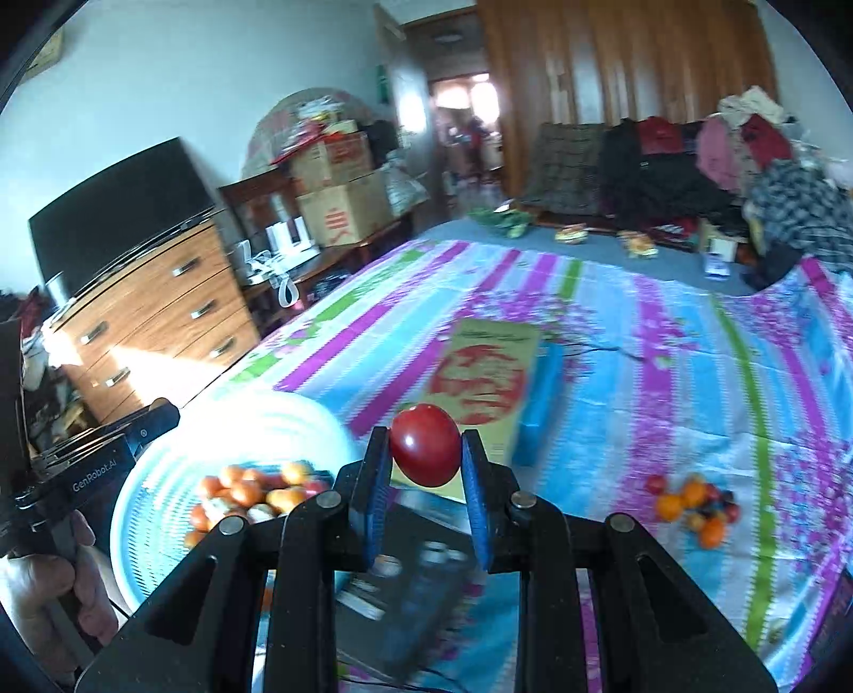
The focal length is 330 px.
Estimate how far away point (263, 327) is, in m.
1.382
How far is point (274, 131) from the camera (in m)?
1.390
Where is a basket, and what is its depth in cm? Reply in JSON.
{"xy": [160, 480], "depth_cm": 32.3}
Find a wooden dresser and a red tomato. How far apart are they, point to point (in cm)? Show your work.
Wooden dresser: pixel (155, 320), depth ~ 86.7 cm
Red tomato: pixel (424, 452), depth ~ 10.8 cm
Difference in the image plane ~ 97.0 cm
Depth difference = 86.7 - 10.8 = 75.9 cm
Straight-line distance = sqrt(difference in the image plane**2 + depth difference**2) = sqrt(97.0**2 + 75.9**2) = 123.2 cm
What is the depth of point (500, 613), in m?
0.251
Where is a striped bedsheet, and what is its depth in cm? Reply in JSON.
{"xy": [667, 400], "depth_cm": 43.7}
